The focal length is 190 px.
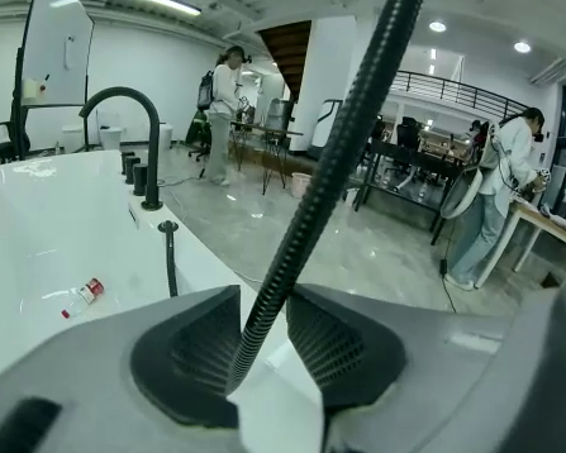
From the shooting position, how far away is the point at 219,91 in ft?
5.105

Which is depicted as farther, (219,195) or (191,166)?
(191,166)

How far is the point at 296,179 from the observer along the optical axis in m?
2.226

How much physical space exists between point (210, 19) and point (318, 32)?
231.1 centimetres

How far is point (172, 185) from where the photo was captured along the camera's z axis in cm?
184.4

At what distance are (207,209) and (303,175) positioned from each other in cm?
129.8

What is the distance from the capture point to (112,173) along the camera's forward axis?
0.527 meters

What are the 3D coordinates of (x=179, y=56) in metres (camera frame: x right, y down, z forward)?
(-2.183, -3.619, 2.740)

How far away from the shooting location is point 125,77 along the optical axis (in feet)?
7.316

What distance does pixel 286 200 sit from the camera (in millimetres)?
2161

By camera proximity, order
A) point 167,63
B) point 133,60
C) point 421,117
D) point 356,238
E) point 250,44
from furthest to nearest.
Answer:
point 421,117, point 250,44, point 167,63, point 133,60, point 356,238

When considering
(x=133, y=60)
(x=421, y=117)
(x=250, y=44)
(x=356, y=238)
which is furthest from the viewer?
(x=421, y=117)

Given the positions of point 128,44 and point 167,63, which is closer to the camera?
point 128,44

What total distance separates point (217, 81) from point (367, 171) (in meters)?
1.921

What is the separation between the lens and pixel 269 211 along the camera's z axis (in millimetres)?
1823

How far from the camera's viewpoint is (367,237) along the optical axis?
70.14 inches

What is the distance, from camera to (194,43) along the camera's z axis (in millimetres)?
2783

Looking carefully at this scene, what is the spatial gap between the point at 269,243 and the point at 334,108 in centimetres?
253.8

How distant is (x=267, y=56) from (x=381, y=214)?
4.670 m

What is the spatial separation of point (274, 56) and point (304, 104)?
194.2 centimetres

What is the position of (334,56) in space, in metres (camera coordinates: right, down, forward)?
(0.946, -2.742, 2.378)

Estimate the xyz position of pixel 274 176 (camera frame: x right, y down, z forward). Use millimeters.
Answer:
(-131, -780, 2909)

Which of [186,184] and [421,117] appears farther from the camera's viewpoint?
[421,117]
